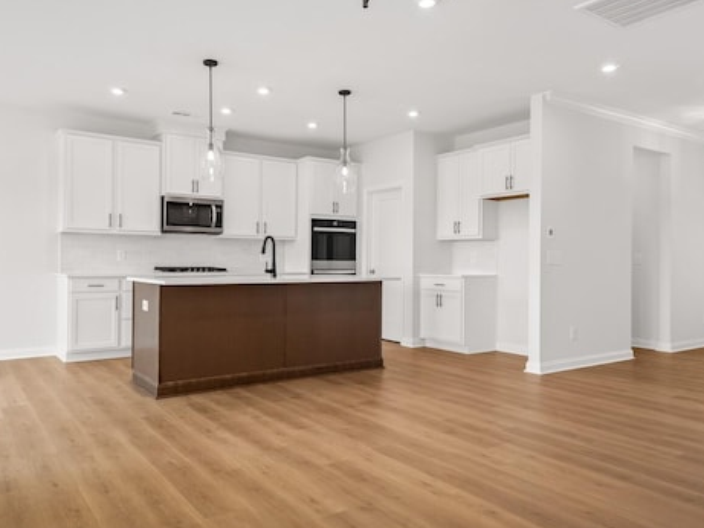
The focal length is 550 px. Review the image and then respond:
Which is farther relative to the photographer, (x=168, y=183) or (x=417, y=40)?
(x=168, y=183)

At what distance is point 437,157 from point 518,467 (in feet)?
16.1

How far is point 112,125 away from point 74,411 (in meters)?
3.74

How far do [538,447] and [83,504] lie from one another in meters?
2.44

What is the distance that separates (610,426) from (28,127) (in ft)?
20.0

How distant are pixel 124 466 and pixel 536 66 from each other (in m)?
4.28

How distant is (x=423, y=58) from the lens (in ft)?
14.8

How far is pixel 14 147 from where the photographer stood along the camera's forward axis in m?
5.63

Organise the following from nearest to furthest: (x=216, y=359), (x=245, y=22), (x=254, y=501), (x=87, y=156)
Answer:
(x=254, y=501) < (x=245, y=22) < (x=216, y=359) < (x=87, y=156)

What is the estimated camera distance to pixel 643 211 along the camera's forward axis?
728 cm

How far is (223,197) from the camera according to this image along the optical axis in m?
6.74

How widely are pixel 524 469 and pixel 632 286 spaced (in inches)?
207

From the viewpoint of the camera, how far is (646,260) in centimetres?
722

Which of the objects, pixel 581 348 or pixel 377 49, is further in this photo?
pixel 581 348

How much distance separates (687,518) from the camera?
7.99 ft

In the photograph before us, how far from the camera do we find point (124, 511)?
227cm

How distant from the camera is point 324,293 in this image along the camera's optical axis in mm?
5197

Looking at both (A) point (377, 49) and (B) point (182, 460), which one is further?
(A) point (377, 49)

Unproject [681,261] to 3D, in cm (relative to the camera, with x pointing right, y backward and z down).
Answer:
(404, -710, -3)

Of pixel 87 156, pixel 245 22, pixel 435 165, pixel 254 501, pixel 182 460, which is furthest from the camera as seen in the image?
pixel 435 165

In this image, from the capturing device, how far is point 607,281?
6124 mm

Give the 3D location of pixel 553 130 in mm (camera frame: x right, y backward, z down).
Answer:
(1971, -5568, -1316)

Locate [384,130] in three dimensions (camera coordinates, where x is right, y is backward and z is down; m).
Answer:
(0.40, -7.04, -1.70)
